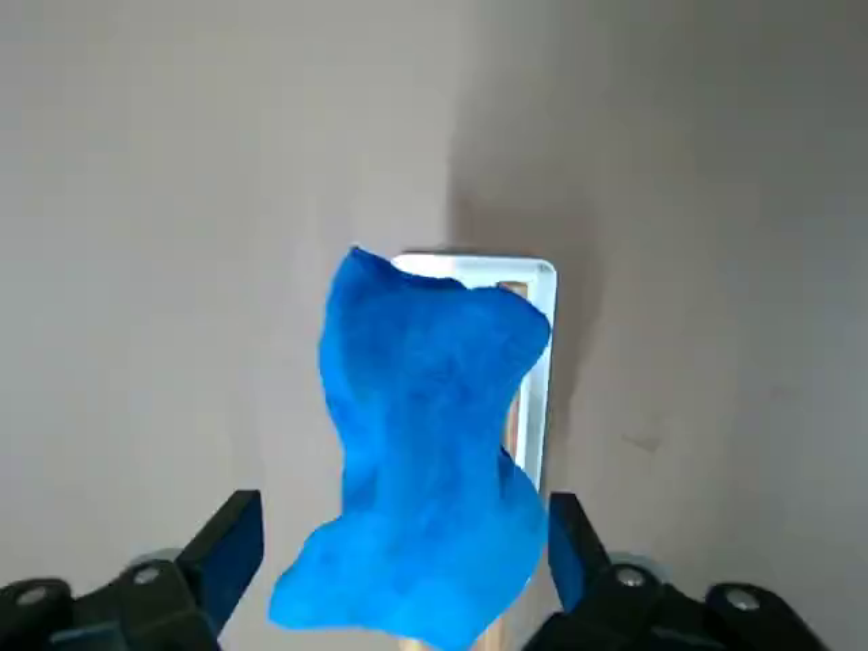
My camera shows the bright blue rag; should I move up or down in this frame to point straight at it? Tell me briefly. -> Down in the wrist-cam view.
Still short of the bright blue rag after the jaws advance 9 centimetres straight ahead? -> No.
